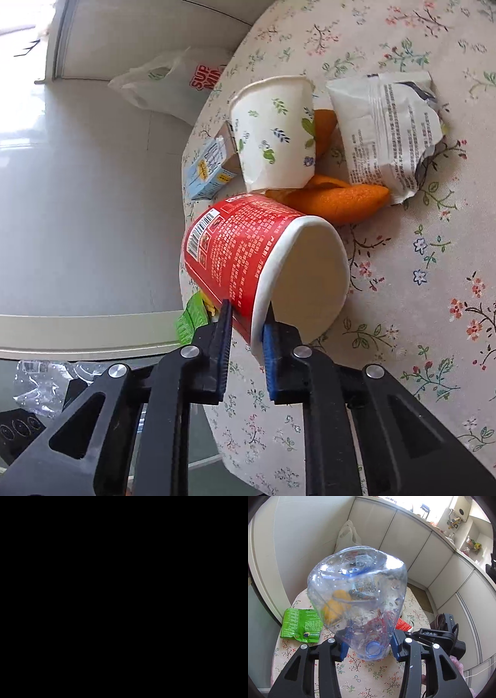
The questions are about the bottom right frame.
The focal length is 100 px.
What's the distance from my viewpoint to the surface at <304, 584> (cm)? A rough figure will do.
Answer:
51
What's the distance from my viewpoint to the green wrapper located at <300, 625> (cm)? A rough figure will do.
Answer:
21
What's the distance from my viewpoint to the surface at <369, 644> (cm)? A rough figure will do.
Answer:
8
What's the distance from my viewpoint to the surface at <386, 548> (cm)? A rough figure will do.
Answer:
88
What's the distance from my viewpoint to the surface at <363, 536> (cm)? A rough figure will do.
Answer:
81
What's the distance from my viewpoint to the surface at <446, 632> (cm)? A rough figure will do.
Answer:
13
